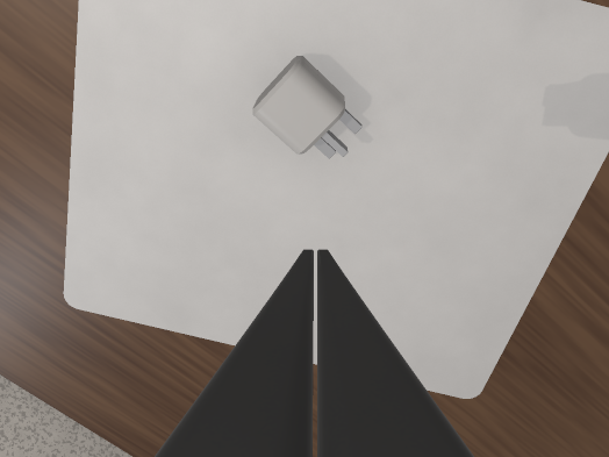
how far apart the plug at [305, 109] and the point at [84, 251]
(a) 0.41 m
(b) 0.83 m
(c) 0.20 m
Answer:
c
From this vantage point, how far off is the point at [84, 251]?
(a) 0.40 m
(b) 0.08 m
(c) 0.23 m
(d) 0.14 m
Answer:
a
The point at [14, 284] further away than the point at [502, 95]?
(a) Yes
(b) No
Answer:
a
Which one is closer up, the plug at [305, 109] or the point at [24, 261]?
(a) the point at [24, 261]
(b) the plug at [305, 109]
Answer:
b
